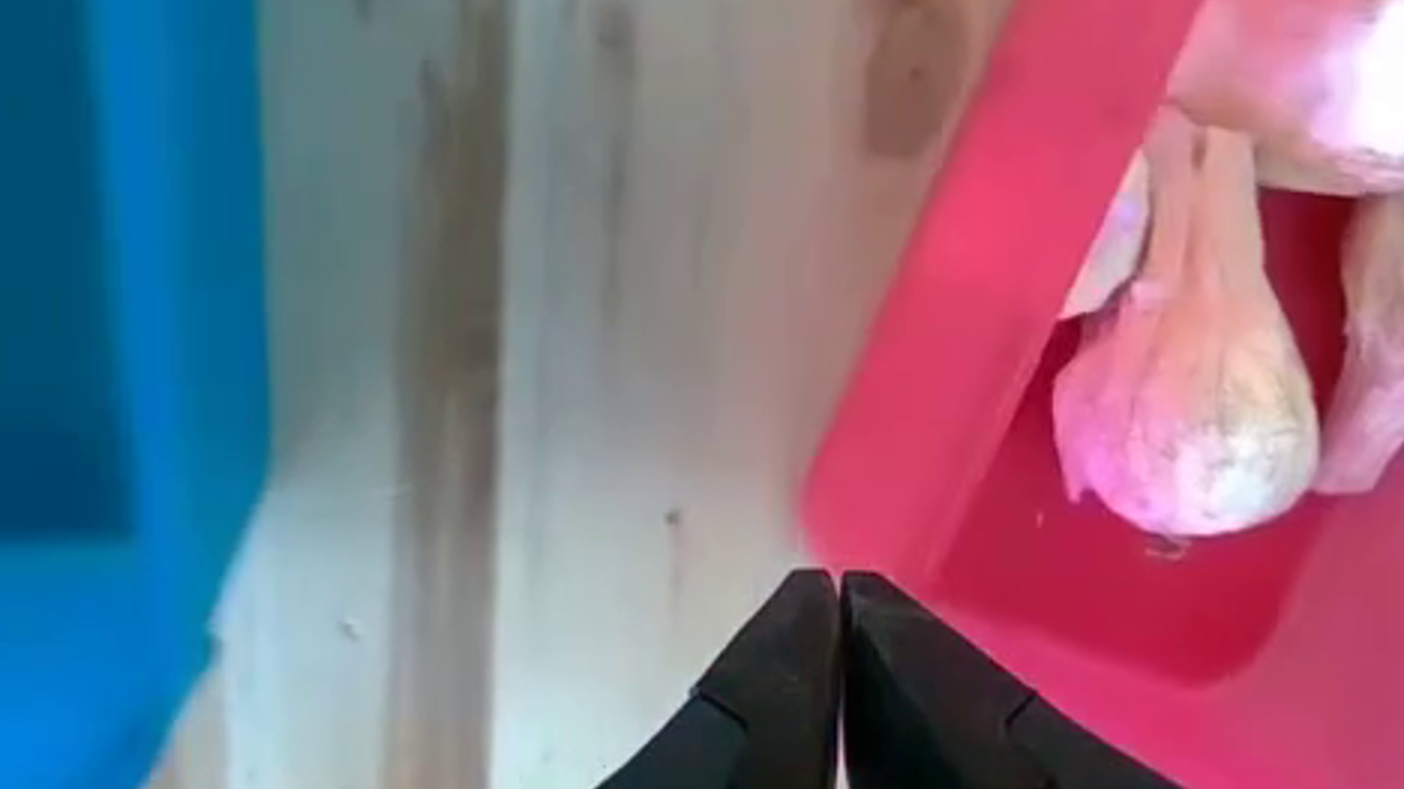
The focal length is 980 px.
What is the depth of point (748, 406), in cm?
16.8
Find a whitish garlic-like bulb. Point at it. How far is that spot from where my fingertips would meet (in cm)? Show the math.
Where the fingertips would meet: pixel (846, 622), depth: about 11.0 cm
Whitish garlic-like bulb: pixel (1114, 253), depth: about 15.4 cm
Ahead = object depth - fingertip depth = 15.4 - 11.0 = 4.4 cm
Right of the fingertips: about 4.7 cm
Down from the fingertips: about -5.1 cm
Total distance = sqrt(ahead^2 + right^2 + down^2) = sqrt(4.4^2 + 4.7^2 + (-5.1)^2) = 8.2 cm
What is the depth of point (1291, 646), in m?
0.201
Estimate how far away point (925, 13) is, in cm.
15.8
